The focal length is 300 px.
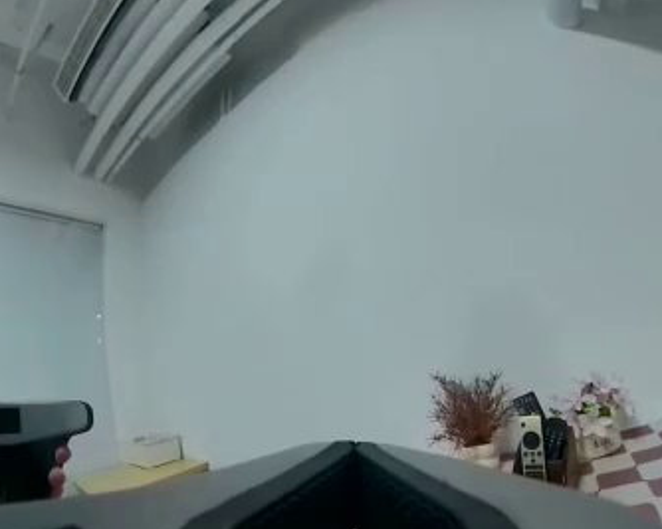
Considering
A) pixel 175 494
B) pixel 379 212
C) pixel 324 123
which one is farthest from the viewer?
pixel 324 123

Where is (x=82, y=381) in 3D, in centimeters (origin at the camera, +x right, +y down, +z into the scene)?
(-150.2, 65.4, 143.7)

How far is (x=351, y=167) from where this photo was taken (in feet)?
3.553

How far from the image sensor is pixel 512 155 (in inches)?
30.56

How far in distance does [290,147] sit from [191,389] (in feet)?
4.245

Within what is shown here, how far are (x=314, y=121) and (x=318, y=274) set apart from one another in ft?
2.171

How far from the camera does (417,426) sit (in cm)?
79.2

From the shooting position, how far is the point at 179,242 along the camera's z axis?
5.498ft

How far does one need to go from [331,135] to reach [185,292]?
1.106 m

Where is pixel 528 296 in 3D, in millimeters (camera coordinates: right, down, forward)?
(518, 75, 692)

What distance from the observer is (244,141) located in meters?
1.482

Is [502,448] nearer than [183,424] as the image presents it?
Yes

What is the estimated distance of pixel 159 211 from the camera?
190.9 centimetres

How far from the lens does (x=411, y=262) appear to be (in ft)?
2.946

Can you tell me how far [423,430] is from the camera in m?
0.781

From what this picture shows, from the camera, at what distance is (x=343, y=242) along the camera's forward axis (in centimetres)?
104.8

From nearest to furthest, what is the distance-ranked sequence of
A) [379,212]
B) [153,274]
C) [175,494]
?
1. [175,494]
2. [379,212]
3. [153,274]

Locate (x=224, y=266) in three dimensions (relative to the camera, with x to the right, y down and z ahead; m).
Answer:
(-0.503, 0.004, 1.394)

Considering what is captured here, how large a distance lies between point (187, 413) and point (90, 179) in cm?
177.2

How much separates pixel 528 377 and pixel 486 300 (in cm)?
23.6

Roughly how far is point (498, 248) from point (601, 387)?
437mm

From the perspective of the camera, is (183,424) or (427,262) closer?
(427,262)
